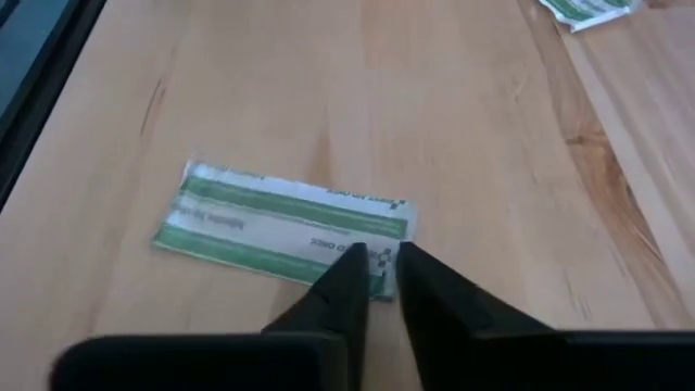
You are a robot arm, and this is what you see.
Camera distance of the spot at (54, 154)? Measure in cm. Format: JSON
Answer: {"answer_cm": 9.1}
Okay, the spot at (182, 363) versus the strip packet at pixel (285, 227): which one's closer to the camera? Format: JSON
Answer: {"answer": "spot at (182, 363)"}
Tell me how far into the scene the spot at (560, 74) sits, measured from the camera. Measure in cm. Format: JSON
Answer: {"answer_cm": 10.1}
